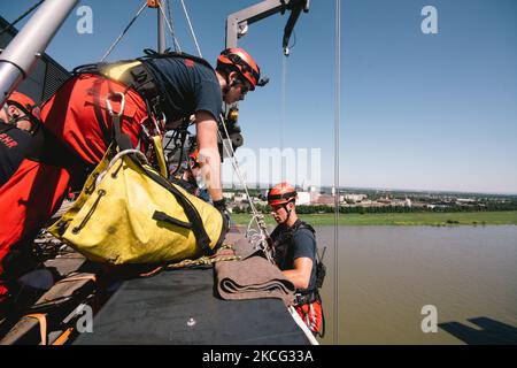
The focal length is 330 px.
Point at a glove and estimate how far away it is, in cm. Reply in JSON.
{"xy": [223, 212], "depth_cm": 185.2}
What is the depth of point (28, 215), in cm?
139.7
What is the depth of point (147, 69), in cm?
159.9
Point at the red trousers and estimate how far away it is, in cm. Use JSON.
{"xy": [311, 315], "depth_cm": 249.5}
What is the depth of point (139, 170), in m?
1.36
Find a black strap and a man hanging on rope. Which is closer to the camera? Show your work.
Black strap: pixel (167, 185), depth: about 141.2 cm
Man hanging on rope: pixel (296, 254), depth: about 244.9 cm
Compare the depths: 141.2 < 244.9
Answer: black strap
